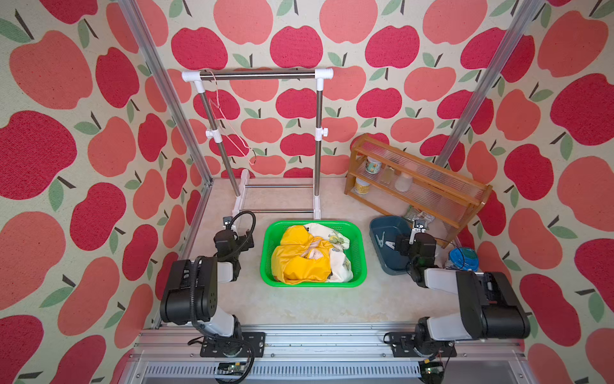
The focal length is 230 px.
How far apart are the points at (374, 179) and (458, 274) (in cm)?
58.7
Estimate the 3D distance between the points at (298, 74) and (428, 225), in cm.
79.3
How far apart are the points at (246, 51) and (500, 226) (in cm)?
107.3
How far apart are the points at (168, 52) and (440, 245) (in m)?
1.26
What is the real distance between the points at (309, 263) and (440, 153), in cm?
83.8
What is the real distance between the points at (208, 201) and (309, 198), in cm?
49.4
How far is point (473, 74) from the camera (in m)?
0.87
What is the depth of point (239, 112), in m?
0.99
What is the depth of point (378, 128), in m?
1.05
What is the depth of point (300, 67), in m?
0.87
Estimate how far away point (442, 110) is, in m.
0.99
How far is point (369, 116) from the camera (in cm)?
102.7
